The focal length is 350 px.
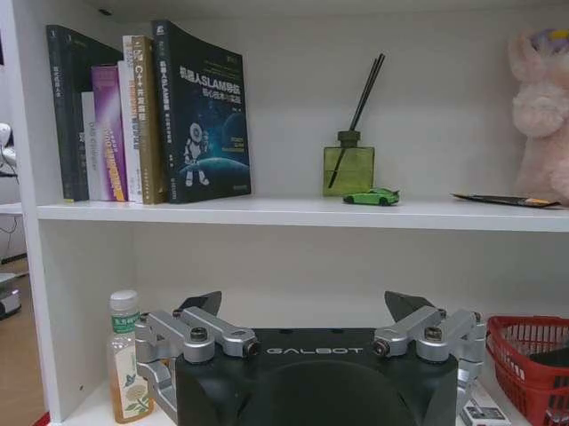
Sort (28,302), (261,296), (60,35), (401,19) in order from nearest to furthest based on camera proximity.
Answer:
(60,35) < (401,19) < (261,296) < (28,302)

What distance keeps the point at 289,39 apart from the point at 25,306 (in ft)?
10.14

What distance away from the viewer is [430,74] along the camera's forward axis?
0.61 metres

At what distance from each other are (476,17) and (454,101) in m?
0.14

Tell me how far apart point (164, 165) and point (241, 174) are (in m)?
0.16

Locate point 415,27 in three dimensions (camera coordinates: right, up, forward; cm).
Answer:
(22.7, 33.1, 60.5)

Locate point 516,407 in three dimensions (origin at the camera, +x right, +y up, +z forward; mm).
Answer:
(378, -312, 566)

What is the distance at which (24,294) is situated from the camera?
275.1 cm

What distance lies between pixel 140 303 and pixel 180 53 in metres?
0.52

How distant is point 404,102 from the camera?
2.060 feet

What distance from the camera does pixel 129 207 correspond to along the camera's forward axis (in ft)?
1.57

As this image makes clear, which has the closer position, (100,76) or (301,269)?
(100,76)

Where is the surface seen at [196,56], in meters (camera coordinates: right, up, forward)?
(-0.137, 0.250, 0.538)

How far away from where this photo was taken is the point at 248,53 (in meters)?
0.64

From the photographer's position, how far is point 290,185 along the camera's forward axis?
671mm

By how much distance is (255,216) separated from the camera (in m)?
0.45

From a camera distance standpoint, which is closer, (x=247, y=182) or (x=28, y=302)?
(x=247, y=182)

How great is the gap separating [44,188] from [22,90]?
133mm

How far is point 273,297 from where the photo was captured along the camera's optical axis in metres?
0.71

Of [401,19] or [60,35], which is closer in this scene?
[60,35]

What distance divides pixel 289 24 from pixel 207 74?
18.8 cm

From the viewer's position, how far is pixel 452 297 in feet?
2.21

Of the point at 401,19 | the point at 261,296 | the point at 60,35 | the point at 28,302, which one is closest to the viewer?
the point at 60,35
